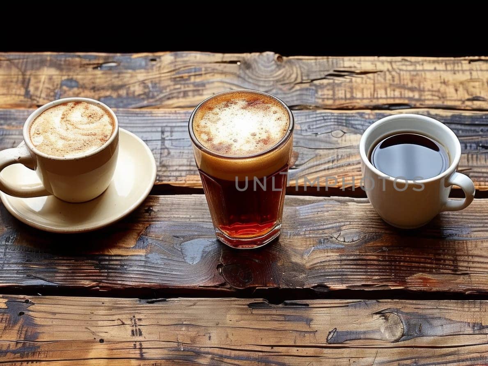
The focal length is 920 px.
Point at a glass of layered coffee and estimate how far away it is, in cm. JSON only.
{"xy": [243, 164], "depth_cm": 72.5}
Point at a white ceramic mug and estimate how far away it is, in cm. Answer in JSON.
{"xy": [415, 191], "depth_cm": 77.0}
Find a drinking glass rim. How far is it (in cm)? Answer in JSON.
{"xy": [241, 156], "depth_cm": 71.6}
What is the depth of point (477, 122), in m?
0.92
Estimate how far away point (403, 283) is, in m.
0.79
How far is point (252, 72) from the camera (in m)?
0.96
